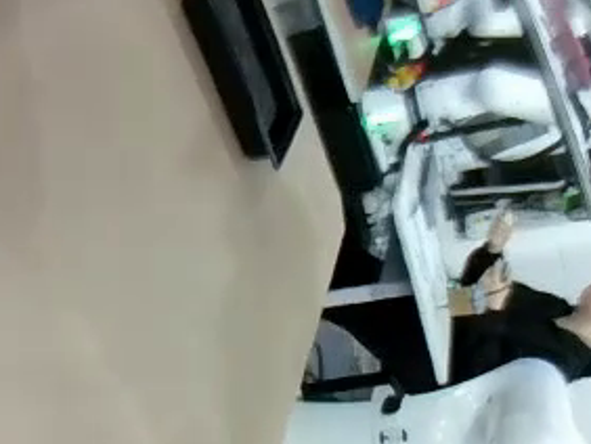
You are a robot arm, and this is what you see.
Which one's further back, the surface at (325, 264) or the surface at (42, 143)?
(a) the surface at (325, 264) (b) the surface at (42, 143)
(a)
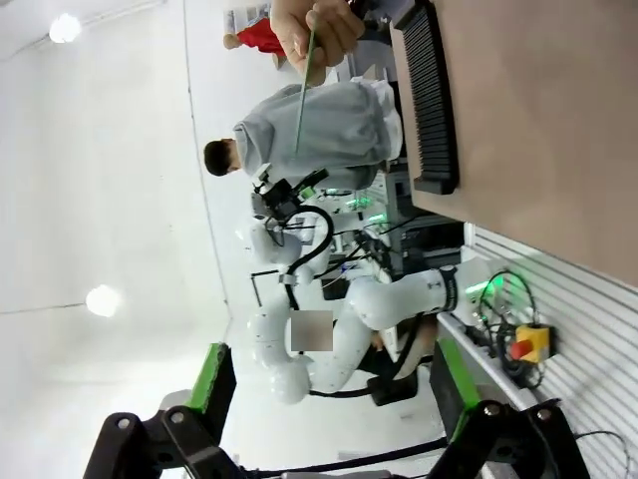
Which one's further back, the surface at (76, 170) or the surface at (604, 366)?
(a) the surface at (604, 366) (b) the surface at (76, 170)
(b)
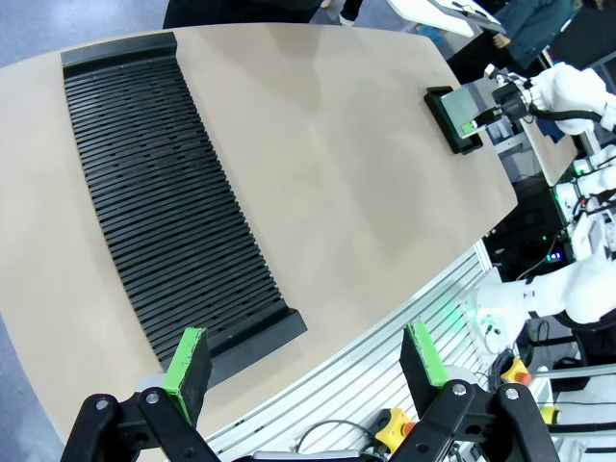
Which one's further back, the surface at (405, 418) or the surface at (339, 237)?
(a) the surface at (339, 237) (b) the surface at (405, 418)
(b)
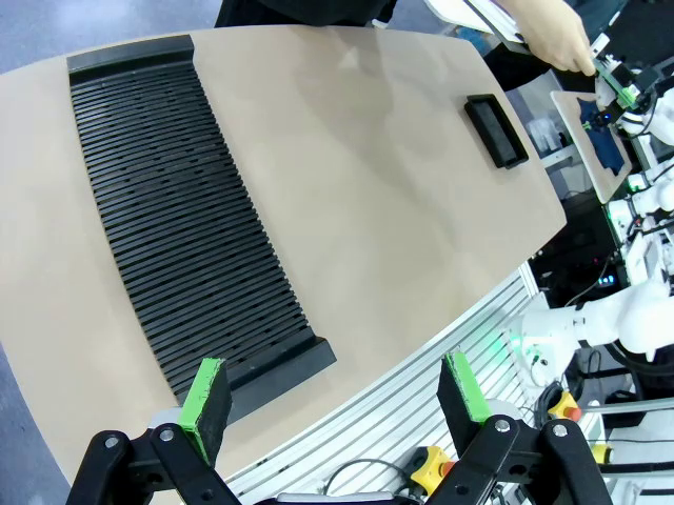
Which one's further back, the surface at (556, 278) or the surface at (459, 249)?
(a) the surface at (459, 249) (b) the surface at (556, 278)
(b)
